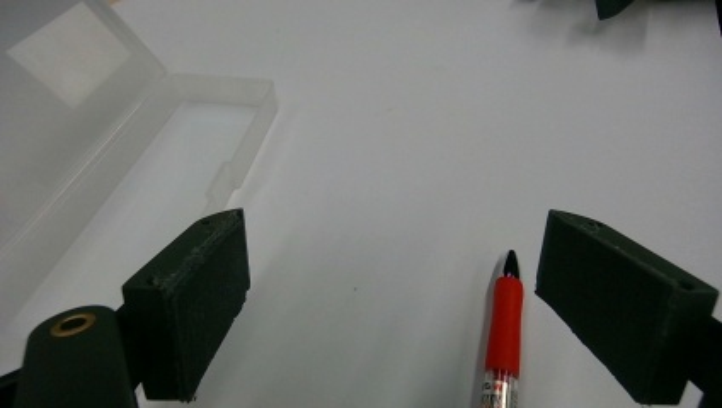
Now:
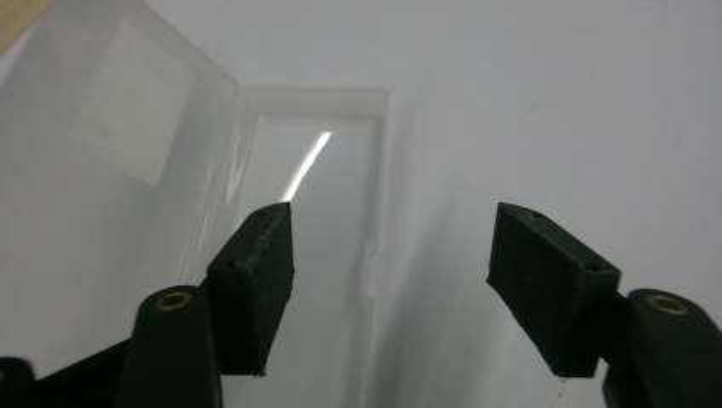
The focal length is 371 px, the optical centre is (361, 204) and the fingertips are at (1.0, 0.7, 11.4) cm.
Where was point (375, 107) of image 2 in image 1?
[263, 99]
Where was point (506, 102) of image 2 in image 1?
[366, 103]
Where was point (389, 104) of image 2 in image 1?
[274, 98]
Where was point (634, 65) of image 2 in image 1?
[467, 90]
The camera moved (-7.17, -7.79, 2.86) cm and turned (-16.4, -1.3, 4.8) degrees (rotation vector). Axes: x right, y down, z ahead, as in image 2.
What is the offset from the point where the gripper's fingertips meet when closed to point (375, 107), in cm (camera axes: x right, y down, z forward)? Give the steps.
Match in image 1: (263, 99)
Lens distortion: small
Without the rotation = (263, 99) rotated by (16.4, 1.3, -4.8) degrees = (245, -18)
Parallax in x = 245 - 375 = -130 px
Pixels from centre = 245 - 361 = -116 px
Depth = (focal length × move right - pixels from centre × move ahead) / parallax = (371 × (-7.17) - (-116) × 2.86) / (-130) = (-2660.07 - (-331.76)) / (-130) = -2328.31 / (-130) = 17.9 cm
Right of the camera = (x - centre x) × depth / focal length = (375 - 361) × 17.9 / 371 = 0.7 cm
Down from the camera = (y - centre y) × depth / focal length = (107 - 204) × 17.9 / 371 = -4.7 cm
Offset = (right, down, depth) - fingertips = (0.7, -4.7, 17.9) - (1.0, 0.7, 11.4) = (-0.3, -5.4, 6.5) cm
Would closing now pinch that exact spot? no
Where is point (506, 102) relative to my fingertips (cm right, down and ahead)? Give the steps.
Match in image 1: (366, 103)
Lens distortion: small
Without the rotation = (366, 103) rotated by (16.4, 1.3, -4.8) degrees = (361, -25)
Parallax in x = 361 - 506 = -145 px
Pixels from centre = 361 - 361 = 0 px
Depth = (focal length × move right - pixels from centre × move ahead) / parallax = (371 × (-7.17) - 0 × 2.86) / (-145) = (-2660.07 - 0) / (-145) = -2660.07 / (-145) = 18.3 cm
Right of the camera = (x - centre x) × depth / focal length = (506 - 361) × 18.3 / 371 = 7.2 cm
Down from the camera = (y - centre y) × depth / focal length = (102 - 204) × 18.3 / 371 = -5.0 cm
Offset = (right, down, depth) - fingertips = (7.2, -5.0, 18.3) - (1.0, 0.7, 11.4) = (6.2, -5.7, 6.9) cm
Would closing now pinch that exact spot? no
